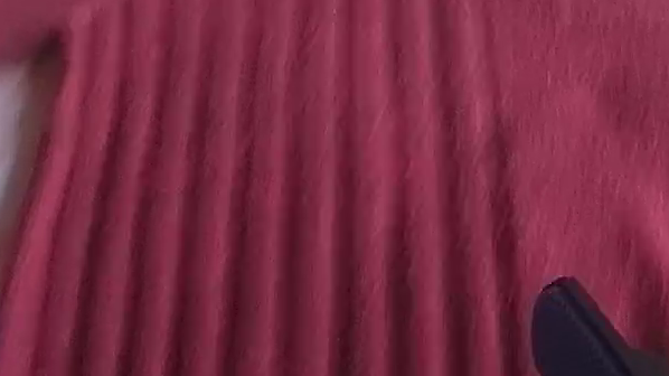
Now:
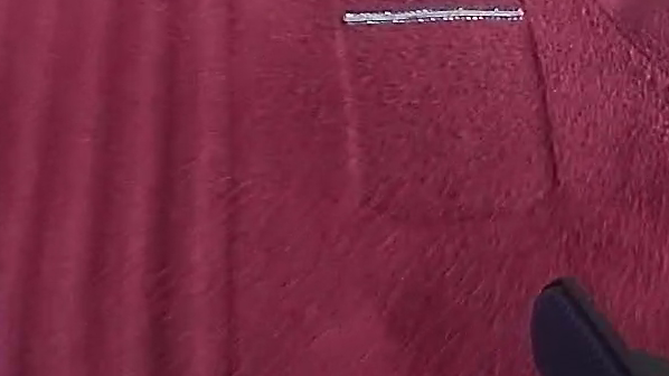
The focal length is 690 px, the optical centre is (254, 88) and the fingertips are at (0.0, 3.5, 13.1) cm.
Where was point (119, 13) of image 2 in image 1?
out of view
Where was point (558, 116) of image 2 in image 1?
out of view
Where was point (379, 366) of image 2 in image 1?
[597, 119]
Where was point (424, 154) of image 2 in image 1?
out of view
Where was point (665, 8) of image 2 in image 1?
out of view
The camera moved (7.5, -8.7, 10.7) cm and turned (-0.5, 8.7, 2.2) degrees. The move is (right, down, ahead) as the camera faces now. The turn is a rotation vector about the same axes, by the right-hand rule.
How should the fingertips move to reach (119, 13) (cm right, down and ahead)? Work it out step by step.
Same point in image 1: out of view, so can't triangulate
Estimated depth: about 31.1 cm
Right of the camera = (x - centre x) * depth / focal length = (119 - 254) * 31.1 / 690 = -6.1 cm
Down from the camera = (y - centre y) * depth / focal length = (13 - 88) * 31.1 / 690 = -3.4 cm
Offset = (right, down, depth) - fingertips = (-6.1, -3.4, 31.1) - (0.0, 3.5, 13.1) = (-6.1, -6.9, 18.0) cm
If I closed now, would that point be between the fingertips? no
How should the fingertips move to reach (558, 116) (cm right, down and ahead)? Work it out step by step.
Same point in image 1: out of view, so can't triangulate
Estimated depth: about 26.7 cm
Right of the camera: about 12.6 cm
Down from the camera: about 1.2 cm
Offset = (right, down, depth) - fingertips = (12.6, 1.2, 26.7) - (0.0, 3.5, 13.1) = (12.6, -2.3, 13.6) cm
If I closed now, would that point be between the fingertips? no
